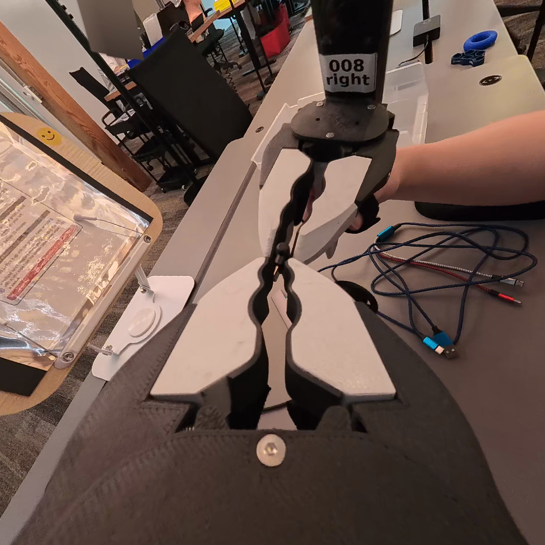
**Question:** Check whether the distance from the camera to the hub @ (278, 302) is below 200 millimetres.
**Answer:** no

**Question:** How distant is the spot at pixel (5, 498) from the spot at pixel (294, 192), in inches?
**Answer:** ~86.3 inches

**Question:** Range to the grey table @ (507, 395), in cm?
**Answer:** ~22.9 centimetres

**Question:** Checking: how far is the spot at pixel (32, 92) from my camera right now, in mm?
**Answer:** ~2139 millimetres

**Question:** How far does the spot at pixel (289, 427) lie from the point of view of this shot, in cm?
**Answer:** ~29.5 centimetres

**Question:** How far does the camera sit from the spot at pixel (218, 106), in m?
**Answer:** ~1.050 metres

